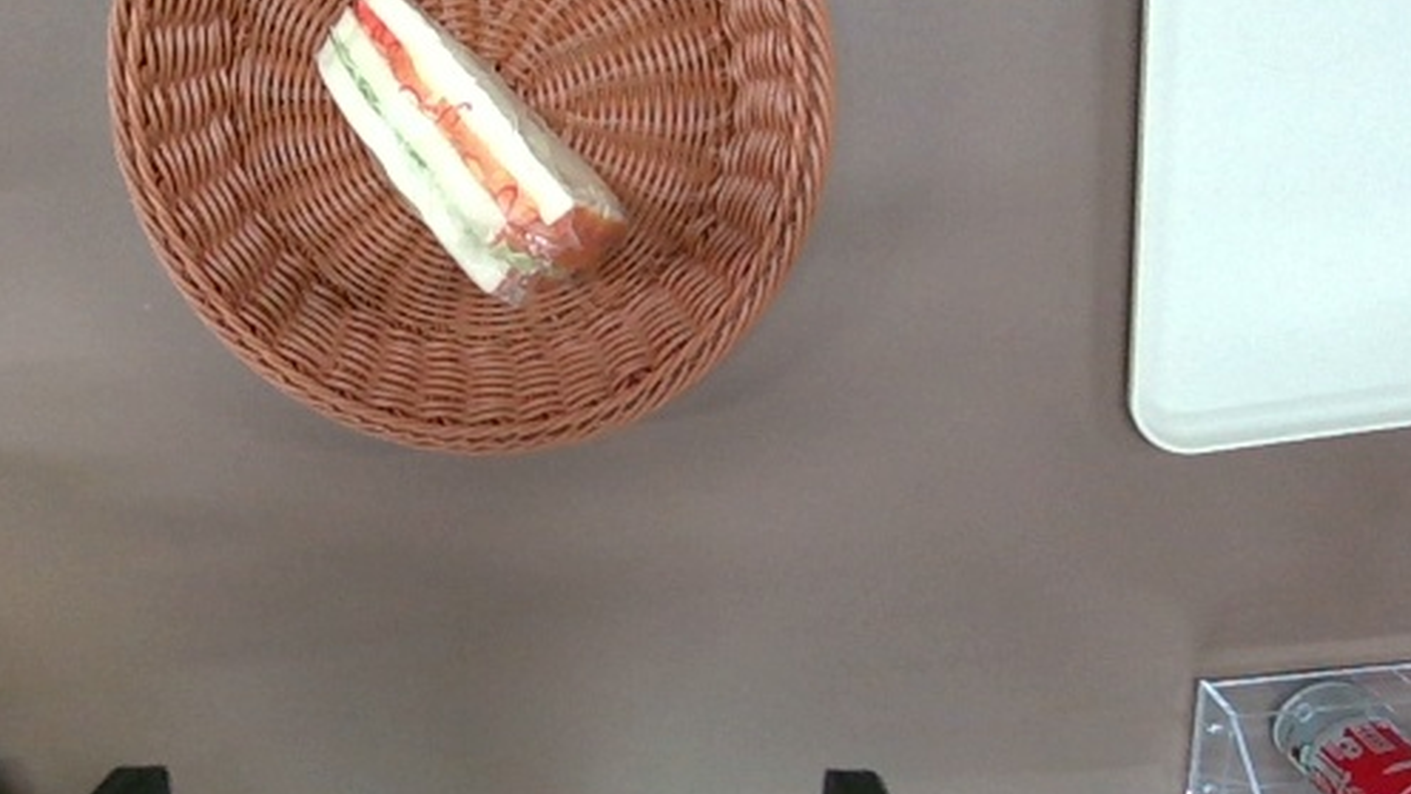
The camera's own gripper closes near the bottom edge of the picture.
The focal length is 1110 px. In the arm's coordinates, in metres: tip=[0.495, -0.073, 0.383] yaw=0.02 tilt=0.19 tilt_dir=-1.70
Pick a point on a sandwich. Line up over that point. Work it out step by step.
Sandwich: at (507, 197)
Where the gripper would land: (576, 273)
Gap right in the image ~ -0.021 m
Gap up in the image ~ 0.048 m
Image right, in the arm's axes = (cos(yaw), sin(yaw)) = (cos(0.02), sin(0.02)) = (1.000, 0.020)
Image up, in the arm's axes = (-sin(yaw), cos(yaw)) = (-0.020, 1.000)
Move = gap right * image right + gap up * image up = -0.021 * (1.000, 0.020) + 0.048 * (-0.020, 1.000) = (-0.022, 0.048) m
New position = tip + move = (0.495, -0.073) + (-0.022, 0.048) = (0.473, -0.025) m
Length of the move = sqrt((-0.022)**2 + 0.048**2) = 0.053 m
Already lined up (within 0.02 m)? 0.053 >= 0.02, so no
